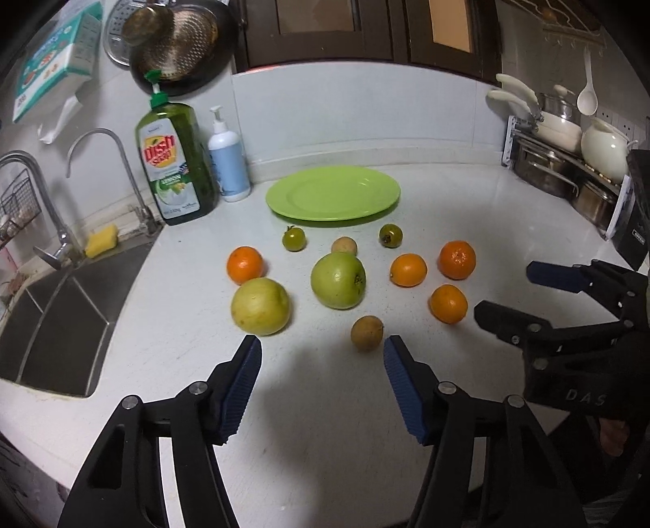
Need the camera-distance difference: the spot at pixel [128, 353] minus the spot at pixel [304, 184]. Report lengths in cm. -24.1 cm
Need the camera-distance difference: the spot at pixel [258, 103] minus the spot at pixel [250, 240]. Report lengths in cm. 6.6 cm
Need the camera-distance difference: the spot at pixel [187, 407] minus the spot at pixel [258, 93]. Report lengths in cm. -32.1 cm
